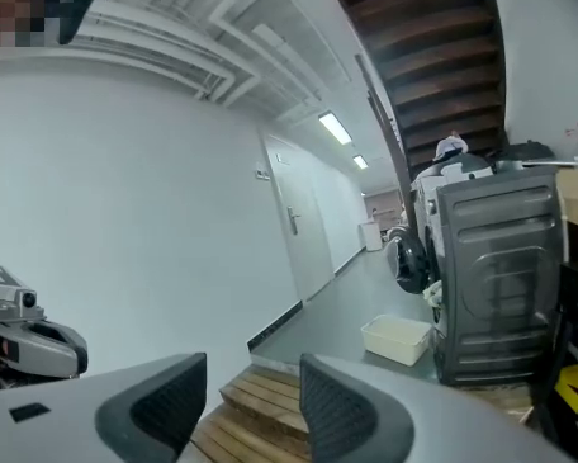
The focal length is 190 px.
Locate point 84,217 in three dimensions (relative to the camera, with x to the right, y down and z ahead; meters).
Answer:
(-0.981, -0.114, 0.617)

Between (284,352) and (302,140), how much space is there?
3.271 metres

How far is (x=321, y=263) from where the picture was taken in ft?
8.895

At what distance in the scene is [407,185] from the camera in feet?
7.528

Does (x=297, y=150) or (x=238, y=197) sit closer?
(x=238, y=197)

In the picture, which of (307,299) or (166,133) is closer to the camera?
(166,133)

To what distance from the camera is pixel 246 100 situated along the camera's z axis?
2.092 meters

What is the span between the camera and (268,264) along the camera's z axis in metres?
1.723

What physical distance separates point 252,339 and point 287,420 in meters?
0.715

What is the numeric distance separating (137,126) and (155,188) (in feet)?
1.554

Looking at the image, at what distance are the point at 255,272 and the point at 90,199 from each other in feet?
4.148

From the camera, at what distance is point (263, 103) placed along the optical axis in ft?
7.430

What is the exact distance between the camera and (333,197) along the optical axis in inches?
156.15

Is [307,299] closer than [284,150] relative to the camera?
Yes

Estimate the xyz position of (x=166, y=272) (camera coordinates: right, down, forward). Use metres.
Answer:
(-0.696, 0.219, 0.927)

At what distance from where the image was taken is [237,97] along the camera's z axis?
1692 millimetres

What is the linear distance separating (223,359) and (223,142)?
1.790 metres

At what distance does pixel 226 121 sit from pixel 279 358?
6.992 feet

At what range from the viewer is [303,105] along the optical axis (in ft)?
7.641

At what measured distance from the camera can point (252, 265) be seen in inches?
61.01

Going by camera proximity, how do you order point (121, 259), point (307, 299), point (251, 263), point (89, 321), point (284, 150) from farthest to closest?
1. point (284, 150)
2. point (307, 299)
3. point (251, 263)
4. point (121, 259)
5. point (89, 321)

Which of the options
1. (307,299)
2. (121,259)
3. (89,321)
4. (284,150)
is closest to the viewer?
(89,321)

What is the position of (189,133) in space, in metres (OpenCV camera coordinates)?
(-0.740, -0.794, 1.312)
